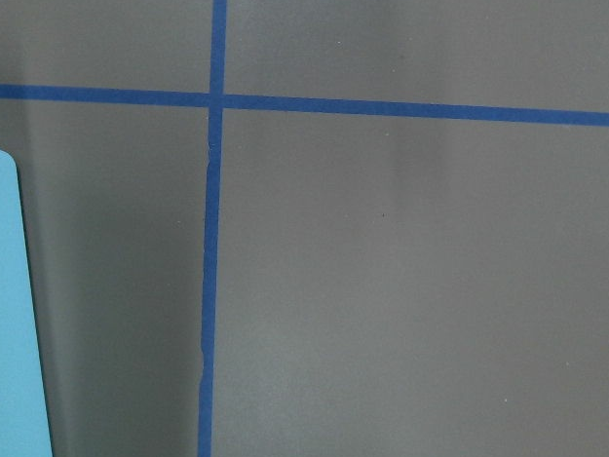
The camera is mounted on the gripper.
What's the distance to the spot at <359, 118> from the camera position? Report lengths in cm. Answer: 33.2
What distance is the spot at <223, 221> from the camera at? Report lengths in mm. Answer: 333
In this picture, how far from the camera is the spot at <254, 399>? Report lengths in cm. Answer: 34.1
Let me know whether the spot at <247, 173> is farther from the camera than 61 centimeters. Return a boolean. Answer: false
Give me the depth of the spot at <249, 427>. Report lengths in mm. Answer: 343
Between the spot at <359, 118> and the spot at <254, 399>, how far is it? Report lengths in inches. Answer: 8.9
